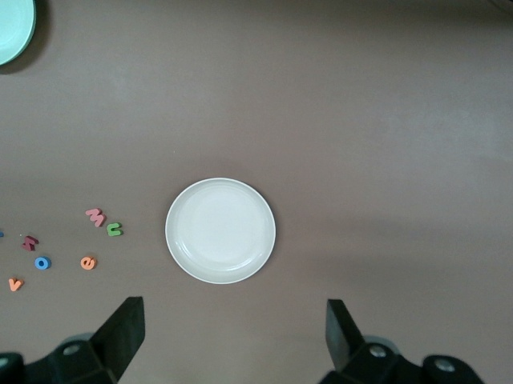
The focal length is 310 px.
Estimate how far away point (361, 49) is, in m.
0.532
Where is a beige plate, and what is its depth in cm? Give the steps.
Location: (220, 230)
Endpoints: (165, 231), (276, 231)
Span in the image = 276 - 165 = 111 px
Real span: about 20.1 cm
Distance = focal length * real span / span in the image = 310 * 20.1 / 111 = 56.1 cm
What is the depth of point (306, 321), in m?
0.611
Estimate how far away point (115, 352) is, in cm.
11.9
